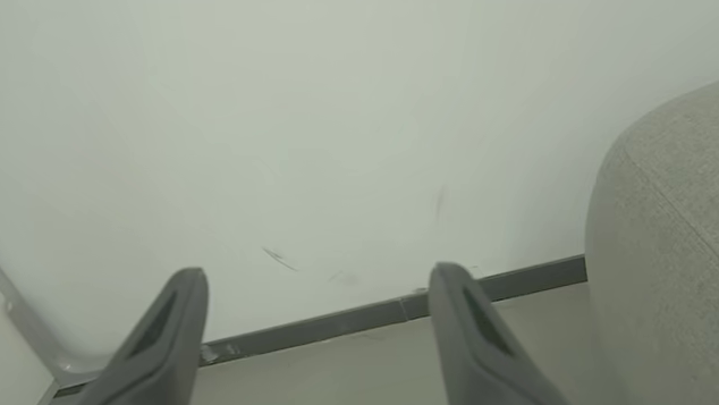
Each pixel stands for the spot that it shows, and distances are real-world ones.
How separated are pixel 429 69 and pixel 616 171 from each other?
1.028 ft

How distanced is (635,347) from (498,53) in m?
0.42

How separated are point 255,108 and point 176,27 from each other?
13.8 centimetres

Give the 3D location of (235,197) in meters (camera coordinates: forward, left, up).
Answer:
(0.828, 0.183, 0.009)

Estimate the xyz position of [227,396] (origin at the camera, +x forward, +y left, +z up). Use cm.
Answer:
(88.7, 21.9, -32.2)

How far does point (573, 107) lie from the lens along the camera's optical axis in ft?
2.46

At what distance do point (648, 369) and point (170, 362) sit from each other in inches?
15.52

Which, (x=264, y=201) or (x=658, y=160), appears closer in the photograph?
(x=658, y=160)

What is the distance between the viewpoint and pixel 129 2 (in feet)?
2.38

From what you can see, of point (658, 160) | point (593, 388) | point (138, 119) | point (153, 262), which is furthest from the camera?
point (153, 262)

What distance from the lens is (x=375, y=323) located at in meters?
0.90

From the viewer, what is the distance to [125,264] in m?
0.89

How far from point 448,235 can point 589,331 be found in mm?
227

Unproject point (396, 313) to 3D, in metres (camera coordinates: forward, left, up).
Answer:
(0.892, -0.061, -0.175)

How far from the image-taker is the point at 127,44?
0.75 m

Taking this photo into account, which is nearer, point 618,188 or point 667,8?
point 618,188

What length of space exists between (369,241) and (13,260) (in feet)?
2.02

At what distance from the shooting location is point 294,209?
2.724 feet

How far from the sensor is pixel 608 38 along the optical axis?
0.71 metres

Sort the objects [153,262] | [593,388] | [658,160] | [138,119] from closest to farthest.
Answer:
[658,160] → [593,388] → [138,119] → [153,262]

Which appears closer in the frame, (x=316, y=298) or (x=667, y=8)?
(x=667, y=8)

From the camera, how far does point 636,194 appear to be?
43.6 centimetres

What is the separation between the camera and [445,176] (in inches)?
31.34
